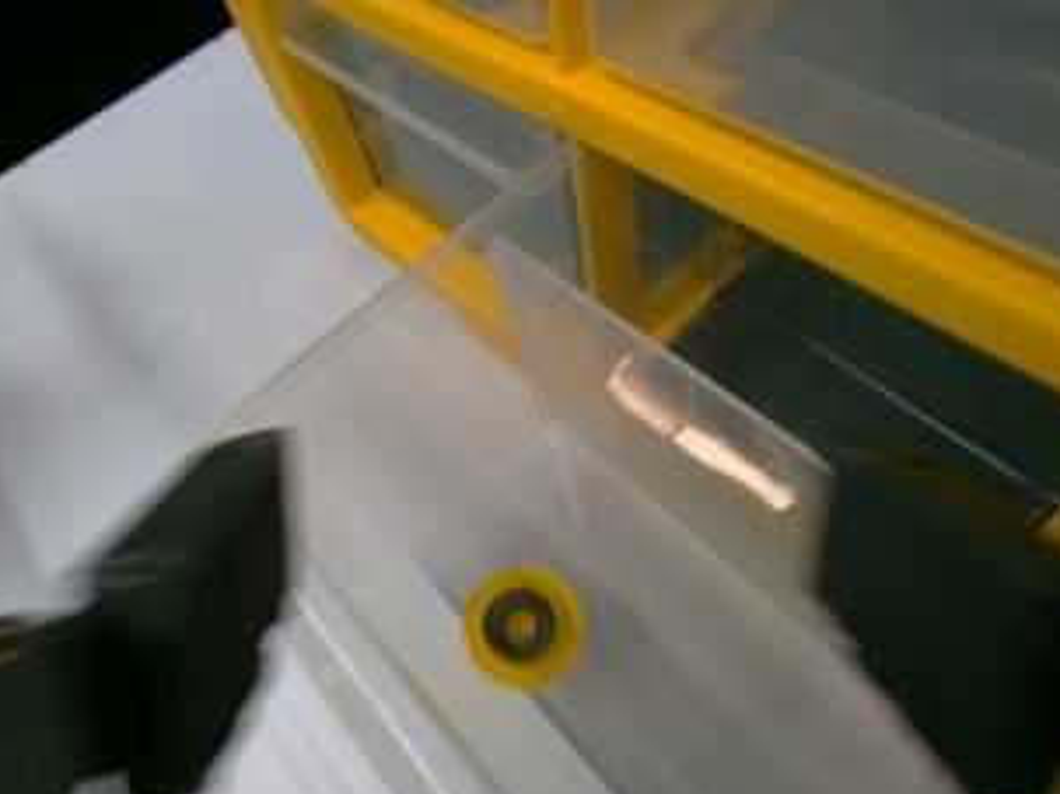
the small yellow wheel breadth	2.7 cm.
